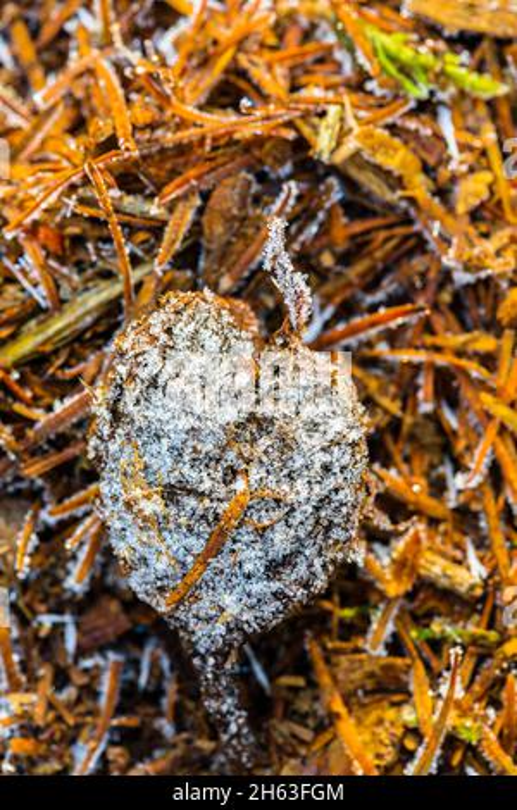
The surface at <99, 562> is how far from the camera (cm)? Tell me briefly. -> The surface at <99, 562> sits about 15.0 centimetres away.
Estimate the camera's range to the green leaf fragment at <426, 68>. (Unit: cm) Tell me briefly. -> Depth: 15.2 centimetres.
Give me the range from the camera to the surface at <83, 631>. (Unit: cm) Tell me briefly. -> Estimated at 15.1 centimetres.
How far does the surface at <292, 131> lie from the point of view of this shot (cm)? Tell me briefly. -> That's 14.8 centimetres.
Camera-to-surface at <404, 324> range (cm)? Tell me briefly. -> About 15.2 centimetres.
